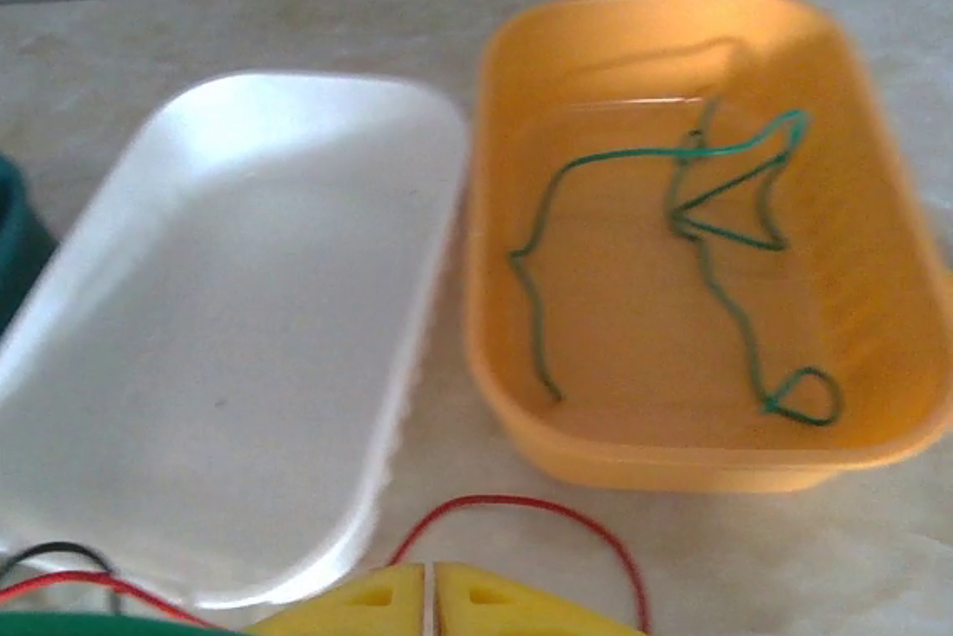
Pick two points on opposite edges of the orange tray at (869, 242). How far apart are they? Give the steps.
Physical span ≈ 16.3 cm
Edges: (468, 240), (933, 240)
Span in pixels = 933 - 468 = 465 px
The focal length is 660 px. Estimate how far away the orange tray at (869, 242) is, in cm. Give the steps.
Distance = focal length · physical span / span in pixels = 660 · 16.3 / 465 = 23.1 cm
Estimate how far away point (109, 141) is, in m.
0.418
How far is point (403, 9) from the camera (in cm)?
45.1
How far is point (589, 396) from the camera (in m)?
0.284
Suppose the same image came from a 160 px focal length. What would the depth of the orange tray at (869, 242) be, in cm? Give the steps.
Distance = focal length · physical span / span in pixels = 160 · 16.3 / 465 = 5.6 cm
